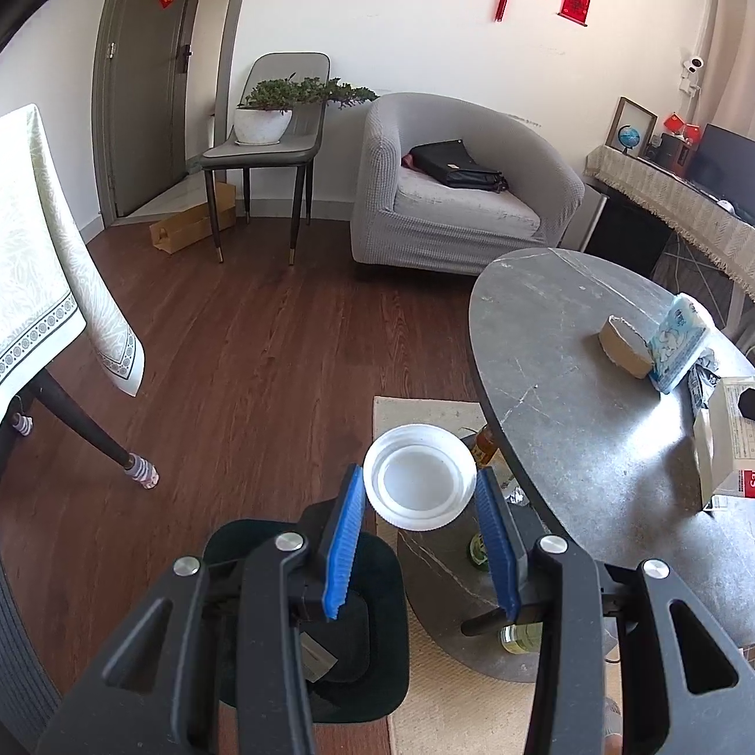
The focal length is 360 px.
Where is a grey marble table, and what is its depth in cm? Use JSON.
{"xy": [568, 360], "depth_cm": 24.5}
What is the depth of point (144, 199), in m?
1.519
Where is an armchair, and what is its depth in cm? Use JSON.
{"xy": [456, 192], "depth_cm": 100.6}
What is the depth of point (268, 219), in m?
1.462
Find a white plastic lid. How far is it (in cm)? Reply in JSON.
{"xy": [419, 485], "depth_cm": 12.1}
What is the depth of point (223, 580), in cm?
6.6
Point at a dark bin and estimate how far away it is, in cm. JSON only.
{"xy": [335, 639], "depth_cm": 47.3}
